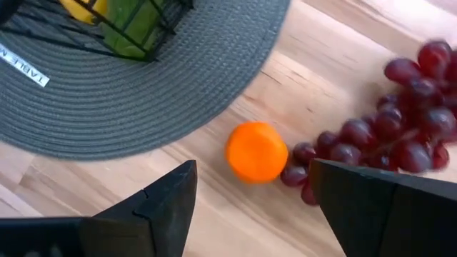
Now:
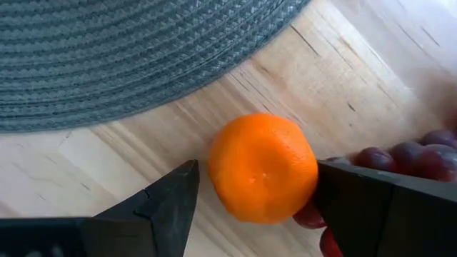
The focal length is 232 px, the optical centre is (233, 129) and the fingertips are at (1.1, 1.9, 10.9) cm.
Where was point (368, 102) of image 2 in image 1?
[319, 105]
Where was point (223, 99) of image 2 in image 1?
[230, 119]
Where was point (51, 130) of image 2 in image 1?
[141, 153]
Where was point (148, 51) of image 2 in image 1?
[186, 101]
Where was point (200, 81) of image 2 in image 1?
[215, 112]
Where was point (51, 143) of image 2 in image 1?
[142, 160]
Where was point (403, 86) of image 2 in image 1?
[341, 91]
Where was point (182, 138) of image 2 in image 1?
[211, 146]
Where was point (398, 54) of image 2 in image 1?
[333, 73]
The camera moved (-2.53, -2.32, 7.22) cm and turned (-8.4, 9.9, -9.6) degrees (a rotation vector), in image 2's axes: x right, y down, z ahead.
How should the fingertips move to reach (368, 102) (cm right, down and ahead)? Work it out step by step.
Match in image 1: (319, 105)
Lens distortion: small
Without the rotation = (319, 105) rotated by (8.4, -9.9, 9.6) degrees = (283, 83)
Shift in x = 283 - 368 = -85 px
Pixels from centre = 283 - 233 = 50 px
Depth = (focal length * move right - pixels from centre * move ahead) / shift = (232 * (-2.53) - 50 * 7.22) / (-85) = (-586.96 - 361) / (-85) = -947.96 / (-85) = 11.2 cm
Right of the camera = (x - centre x) * depth / focal length = (368 - 233) * 11.2 / 232 = 6.5 cm
Down from the camera = (y - centre y) * depth / focal length = (102 - 129) * 11.2 / 232 = -1.3 cm
Offset = (right, down, depth) - fingertips = (6.5, -1.3, 11.2) - (1.1, 1.9, 10.9) = (5.4, -3.2, 0.3) cm
Between the fingers? no
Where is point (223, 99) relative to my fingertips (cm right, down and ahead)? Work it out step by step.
Match in image 1: (230, 119)
Lens distortion: small
Without the rotation = (230, 119) rotated by (8.4, -9.9, 9.6) degrees = (194, 80)
Shift in x = 194 - 223 = -29 px
Pixels from centre = 194 - 233 = -39 px
Depth = (focal length * move right - pixels from centre * move ahead) / shift = (232 * (-2.53) - (-39) * 7.22) / (-29) = (-586.96 - (-281.58)) / (-29) = -305.38 / (-29) = 10.5 cm
Right of the camera = (x - centre x) * depth / focal length = (223 - 233) * 10.5 / 232 = -0.5 cm
Down from the camera = (y - centre y) * depth / focal length = (99 - 129) * 10.5 / 232 = -1.4 cm
Offset = (right, down, depth) - fingertips = (-0.5, -1.4, 10.5) - (1.1, 1.9, 10.9) = (-1.6, -3.3, -0.4) cm
Between the fingers? no
